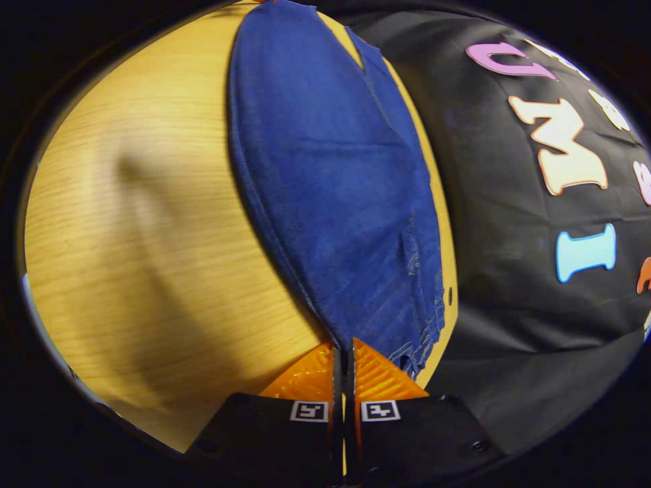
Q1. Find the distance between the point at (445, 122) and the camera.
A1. about 51.4 cm

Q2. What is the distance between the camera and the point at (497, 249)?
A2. about 51.1 cm

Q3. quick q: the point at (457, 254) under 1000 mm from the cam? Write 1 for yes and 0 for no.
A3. 1

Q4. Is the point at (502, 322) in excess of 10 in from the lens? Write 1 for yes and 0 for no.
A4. 1

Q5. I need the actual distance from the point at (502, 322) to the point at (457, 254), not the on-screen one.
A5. about 35.9 cm

